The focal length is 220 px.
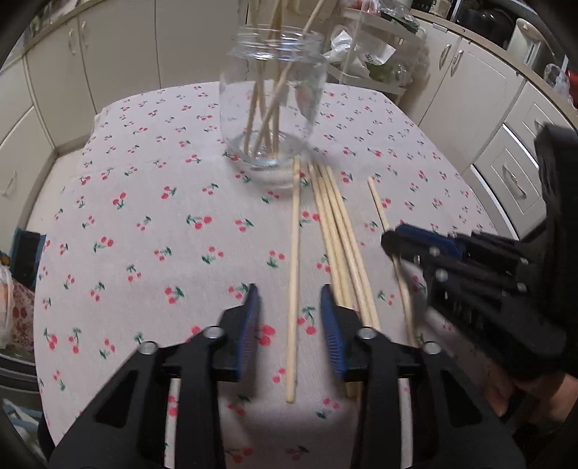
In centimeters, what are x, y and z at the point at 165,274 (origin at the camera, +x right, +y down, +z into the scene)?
(-7.7, 2.5, 12.4)

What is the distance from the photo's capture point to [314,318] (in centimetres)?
12.6

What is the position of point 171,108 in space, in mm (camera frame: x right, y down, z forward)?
(-150, -164, 227)

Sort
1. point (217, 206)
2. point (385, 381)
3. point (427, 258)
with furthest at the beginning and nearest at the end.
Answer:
point (217, 206) → point (427, 258) → point (385, 381)

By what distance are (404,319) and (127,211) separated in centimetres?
22.0

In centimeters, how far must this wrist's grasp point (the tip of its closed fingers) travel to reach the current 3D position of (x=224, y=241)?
5.3

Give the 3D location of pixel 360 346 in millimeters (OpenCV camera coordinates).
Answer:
(28, 43, 74)

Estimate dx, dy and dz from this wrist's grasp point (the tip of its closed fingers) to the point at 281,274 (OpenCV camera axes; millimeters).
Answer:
(-3, -10, 8)

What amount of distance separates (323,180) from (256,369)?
157mm

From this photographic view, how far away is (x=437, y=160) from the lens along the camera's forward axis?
0.26 metres

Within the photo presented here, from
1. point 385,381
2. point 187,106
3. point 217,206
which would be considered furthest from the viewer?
point 187,106

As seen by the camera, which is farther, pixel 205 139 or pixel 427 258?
pixel 205 139

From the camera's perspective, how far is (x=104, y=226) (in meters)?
0.13

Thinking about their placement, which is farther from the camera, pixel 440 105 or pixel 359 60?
pixel 440 105

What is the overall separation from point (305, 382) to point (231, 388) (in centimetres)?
4.1

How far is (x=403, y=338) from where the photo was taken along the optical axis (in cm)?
12.3

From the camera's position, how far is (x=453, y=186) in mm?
230

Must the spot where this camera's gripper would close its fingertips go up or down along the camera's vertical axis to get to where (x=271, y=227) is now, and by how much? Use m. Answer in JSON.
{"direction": "up", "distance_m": 0.040}

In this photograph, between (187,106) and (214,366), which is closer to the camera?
(214,366)

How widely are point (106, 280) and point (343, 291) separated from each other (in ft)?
0.53

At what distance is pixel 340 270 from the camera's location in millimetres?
146

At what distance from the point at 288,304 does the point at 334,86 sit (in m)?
0.37

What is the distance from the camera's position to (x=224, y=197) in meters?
0.16

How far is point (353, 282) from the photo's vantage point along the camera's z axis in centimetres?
14.2

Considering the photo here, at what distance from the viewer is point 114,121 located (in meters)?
0.20

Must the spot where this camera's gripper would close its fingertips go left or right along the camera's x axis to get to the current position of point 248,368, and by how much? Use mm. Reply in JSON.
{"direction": "left", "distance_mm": 21}

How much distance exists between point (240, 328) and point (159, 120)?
10.05 inches
